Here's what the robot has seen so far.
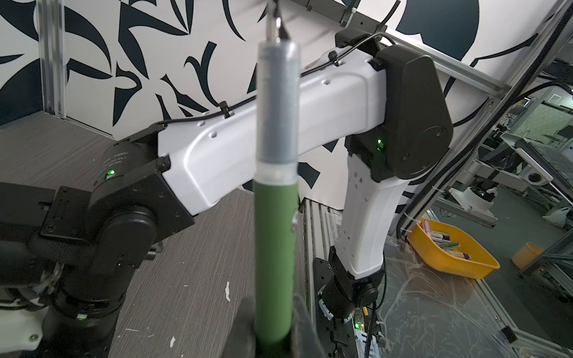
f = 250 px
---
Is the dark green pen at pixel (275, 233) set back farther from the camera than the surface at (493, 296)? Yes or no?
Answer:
No.
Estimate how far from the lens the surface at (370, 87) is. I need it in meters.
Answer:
0.209 m.
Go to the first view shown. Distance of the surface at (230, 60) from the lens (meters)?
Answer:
0.586 m.
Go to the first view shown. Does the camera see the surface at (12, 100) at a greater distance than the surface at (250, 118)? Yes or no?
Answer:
Yes.
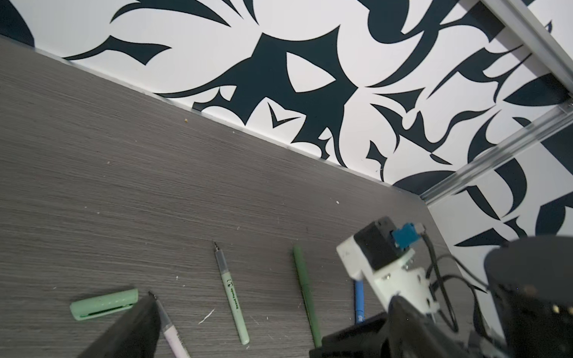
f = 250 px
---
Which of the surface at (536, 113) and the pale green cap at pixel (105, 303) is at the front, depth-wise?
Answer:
The pale green cap at pixel (105, 303).
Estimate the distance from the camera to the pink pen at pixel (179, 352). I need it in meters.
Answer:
0.266 m.
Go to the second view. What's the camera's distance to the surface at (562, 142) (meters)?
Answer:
0.655 m.
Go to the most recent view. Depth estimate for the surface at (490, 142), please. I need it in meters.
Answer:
0.733 m.
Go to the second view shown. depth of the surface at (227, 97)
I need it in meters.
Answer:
0.513 m.
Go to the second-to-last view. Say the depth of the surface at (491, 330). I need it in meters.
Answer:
0.656 m.
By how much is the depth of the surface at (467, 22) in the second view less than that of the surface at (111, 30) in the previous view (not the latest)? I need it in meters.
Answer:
0.086 m.
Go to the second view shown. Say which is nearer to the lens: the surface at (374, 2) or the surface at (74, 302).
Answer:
The surface at (74, 302).
